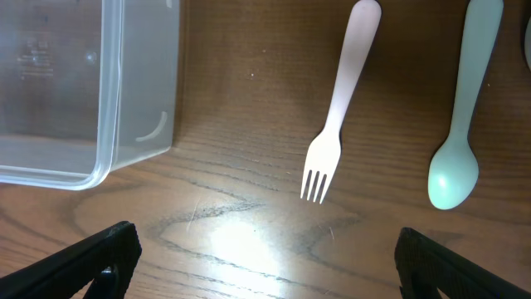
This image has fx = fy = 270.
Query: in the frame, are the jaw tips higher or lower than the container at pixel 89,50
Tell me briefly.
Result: In the frame, the jaw tips appear lower than the container at pixel 89,50.
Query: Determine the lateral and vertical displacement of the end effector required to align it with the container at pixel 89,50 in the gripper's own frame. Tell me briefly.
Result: Slide 0.159 metres left and 0.052 metres up.
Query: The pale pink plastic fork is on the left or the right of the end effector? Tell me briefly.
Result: Confirmed: right.
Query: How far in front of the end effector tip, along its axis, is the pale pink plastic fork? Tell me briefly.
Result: Close to 0.126 metres.
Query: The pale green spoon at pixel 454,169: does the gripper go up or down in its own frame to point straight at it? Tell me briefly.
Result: Move the gripper down.
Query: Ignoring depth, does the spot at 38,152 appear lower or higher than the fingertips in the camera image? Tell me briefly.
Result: The spot at 38,152 is higher in the camera image.
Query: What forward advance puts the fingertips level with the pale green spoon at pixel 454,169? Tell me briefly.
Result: Looks like 0.104 metres.
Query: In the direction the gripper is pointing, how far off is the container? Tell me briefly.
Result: Something like 0.183 metres.
